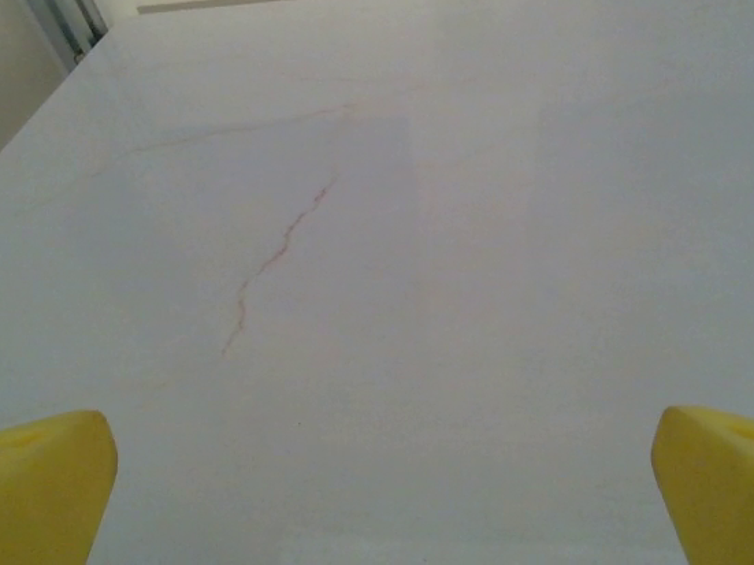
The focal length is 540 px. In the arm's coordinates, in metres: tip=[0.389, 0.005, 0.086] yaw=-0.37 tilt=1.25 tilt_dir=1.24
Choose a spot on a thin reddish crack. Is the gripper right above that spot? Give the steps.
Thin reddish crack: pixel (277, 257)
Spot straight below the gripper: (411, 559)
Error right in the image ~ -0.052 m
Error up in the image ~ 0.115 m
Image right, in the arm's axes = (cos(yaw), sin(yaw)) = (cos(-0.37), sin(-0.37)) = (0.932, -0.362)
Image up, in the arm's axes = (-sin(yaw), cos(yaw)) = (0.362, 0.932)
Move = error right * image right + error up * image up = -0.052 * (0.932, -0.362) + 0.115 * (0.362, 0.932) = (-0.007, 0.126) m
Goal = tip + move = (0.389, 0.005) + (-0.007, 0.126) = (0.382, 0.131) m
Length of the move = sqrt((-0.007)**2 + 0.126**2) = 0.126 m
Lined up (within 0.02 m)? 0.126 >= 0.02, so no
